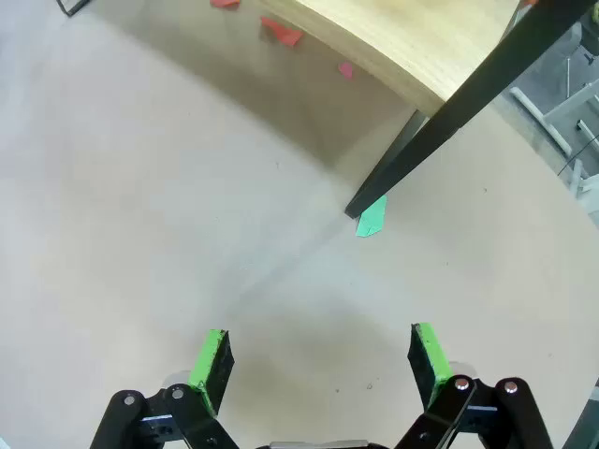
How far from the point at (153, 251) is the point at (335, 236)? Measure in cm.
14.6 cm.
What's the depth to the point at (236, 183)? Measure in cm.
27.1 cm.
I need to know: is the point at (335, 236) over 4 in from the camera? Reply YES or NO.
YES.
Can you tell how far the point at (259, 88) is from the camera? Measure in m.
0.285 m.
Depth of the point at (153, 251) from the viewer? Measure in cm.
26.3 cm.
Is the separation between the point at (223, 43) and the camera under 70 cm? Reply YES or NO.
YES.
